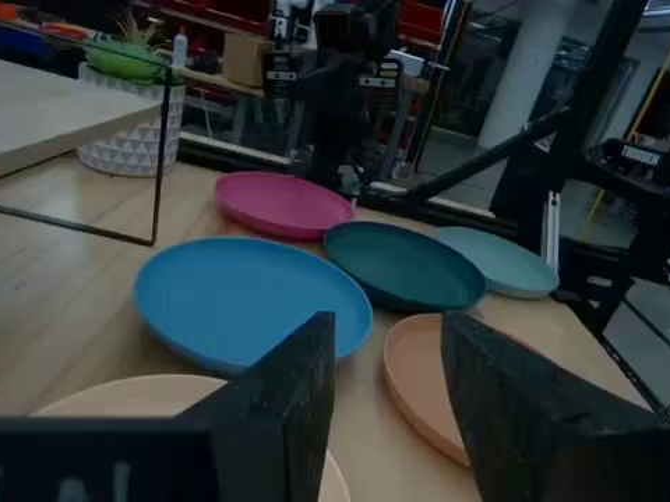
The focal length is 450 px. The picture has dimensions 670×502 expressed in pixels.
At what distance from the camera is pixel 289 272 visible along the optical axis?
1.504 feet

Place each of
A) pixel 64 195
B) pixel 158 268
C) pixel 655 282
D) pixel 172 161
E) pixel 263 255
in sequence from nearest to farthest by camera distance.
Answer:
pixel 158 268 < pixel 263 255 < pixel 64 195 < pixel 172 161 < pixel 655 282

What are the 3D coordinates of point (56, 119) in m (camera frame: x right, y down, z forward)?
(-0.176, -0.084, 0.293)

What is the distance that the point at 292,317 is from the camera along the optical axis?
0.402 m

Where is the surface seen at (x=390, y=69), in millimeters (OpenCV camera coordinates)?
(69, -225, 558)

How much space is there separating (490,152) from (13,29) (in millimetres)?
2800

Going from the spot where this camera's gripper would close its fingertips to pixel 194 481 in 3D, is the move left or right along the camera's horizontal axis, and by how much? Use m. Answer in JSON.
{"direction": "left", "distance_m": 0.026}

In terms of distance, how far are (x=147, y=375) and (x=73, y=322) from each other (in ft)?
0.257

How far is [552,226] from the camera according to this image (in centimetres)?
70.2

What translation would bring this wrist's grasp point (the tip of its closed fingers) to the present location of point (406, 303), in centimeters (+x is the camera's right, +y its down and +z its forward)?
(5.7, 3.2, 33.8)

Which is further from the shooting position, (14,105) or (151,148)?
(151,148)

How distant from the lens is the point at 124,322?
1.151 feet

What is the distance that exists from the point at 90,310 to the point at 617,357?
537 mm

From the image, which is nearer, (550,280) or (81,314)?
(81,314)

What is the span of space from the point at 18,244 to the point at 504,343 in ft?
1.492

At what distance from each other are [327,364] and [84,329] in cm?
30.4

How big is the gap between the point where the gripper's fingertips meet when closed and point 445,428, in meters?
0.255

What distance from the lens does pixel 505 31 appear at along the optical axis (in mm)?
4289

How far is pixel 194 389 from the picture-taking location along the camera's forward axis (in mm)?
305

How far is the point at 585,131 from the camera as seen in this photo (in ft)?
2.284

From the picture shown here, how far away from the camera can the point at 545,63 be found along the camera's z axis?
430.8 centimetres

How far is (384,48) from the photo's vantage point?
0.570m

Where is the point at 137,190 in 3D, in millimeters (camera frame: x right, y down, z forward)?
(-252, -78, 588)

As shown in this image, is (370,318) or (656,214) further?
(656,214)

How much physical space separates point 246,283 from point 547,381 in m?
0.381

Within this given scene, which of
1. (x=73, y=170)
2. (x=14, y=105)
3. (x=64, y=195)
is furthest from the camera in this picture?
(x=73, y=170)

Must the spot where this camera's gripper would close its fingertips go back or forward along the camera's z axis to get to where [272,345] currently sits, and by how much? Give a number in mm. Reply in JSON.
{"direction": "forward", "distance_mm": 254}
